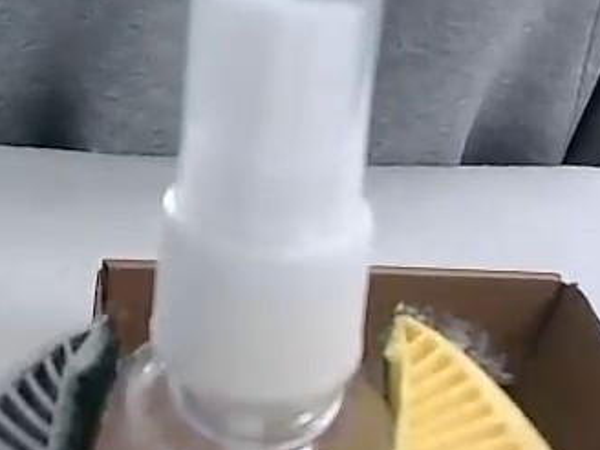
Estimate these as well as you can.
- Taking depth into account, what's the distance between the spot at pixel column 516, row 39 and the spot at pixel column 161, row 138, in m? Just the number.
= 0.197
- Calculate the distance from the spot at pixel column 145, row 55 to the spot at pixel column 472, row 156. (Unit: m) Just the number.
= 0.202
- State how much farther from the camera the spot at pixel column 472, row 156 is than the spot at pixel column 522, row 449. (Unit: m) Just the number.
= 0.393
